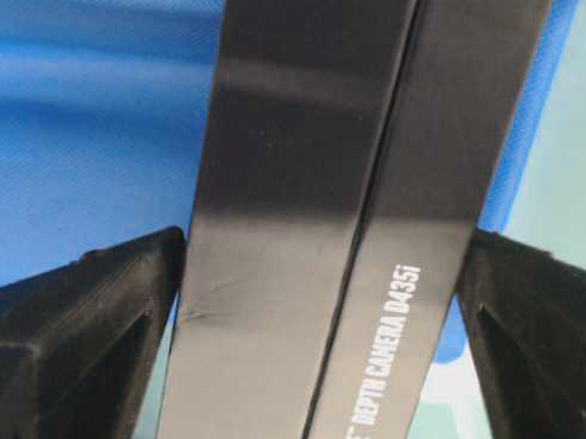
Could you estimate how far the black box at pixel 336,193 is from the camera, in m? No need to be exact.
Somewhere near 0.14 m.
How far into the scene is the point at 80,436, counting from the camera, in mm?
Its depth is about 120 mm.
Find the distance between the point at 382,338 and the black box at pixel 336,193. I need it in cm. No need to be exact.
~3 cm
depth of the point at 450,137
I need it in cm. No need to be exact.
Roughly 13 cm.
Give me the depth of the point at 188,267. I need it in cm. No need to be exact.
The camera is 15 cm from the point at 188,267.
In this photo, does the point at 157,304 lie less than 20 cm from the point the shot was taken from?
Yep.
